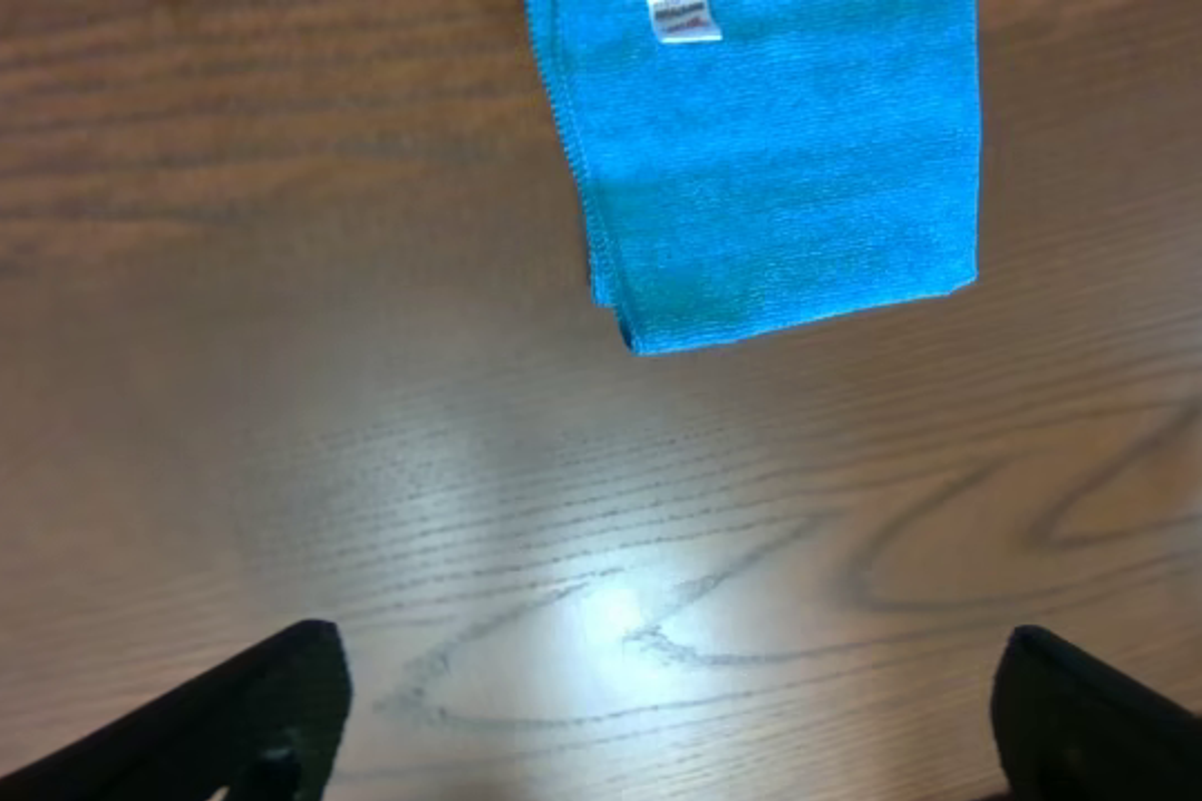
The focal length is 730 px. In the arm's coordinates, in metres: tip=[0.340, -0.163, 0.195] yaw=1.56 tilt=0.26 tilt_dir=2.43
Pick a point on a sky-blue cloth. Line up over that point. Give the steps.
Sky-blue cloth: at (774, 146)
Going straight down, the gripper lands at: (575, 357)
Gap right in the image: about 0.071 m
Gap up in the image: about 0.081 m
Image right, in the arm's axes = (cos(yaw), sin(yaw)) = (cos(1.56), sin(1.56)) = (0.011, 1.000)
Image up, in the arm's axes = (-sin(yaw), cos(yaw)) = (-1.000, 0.011)
Move = gap right * image right + gap up * image up = 0.071 * (0.011, 1.000) + 0.081 * (-1.000, 0.011) = (-0.080, 0.072) m
Goal = tip + move = (0.340, -0.163) + (-0.080, 0.072) = (0.260, -0.091) m
Length of the move = sqrt((-0.080)^2 + 0.072^2) = 0.108 m
Lined up before moving (within 0.02 m)? 0.108 >= 0.02, so no
